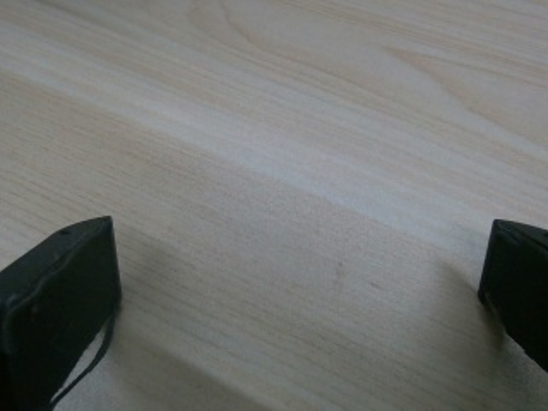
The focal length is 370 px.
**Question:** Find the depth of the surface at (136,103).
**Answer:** 5.1 inches

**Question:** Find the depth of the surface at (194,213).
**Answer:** 4.4 inches

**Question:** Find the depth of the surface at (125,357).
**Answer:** 3.7 inches

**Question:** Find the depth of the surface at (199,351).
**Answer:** 3.7 inches

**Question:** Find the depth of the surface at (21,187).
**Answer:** 4.5 inches

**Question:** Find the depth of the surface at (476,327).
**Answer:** 3.9 inches

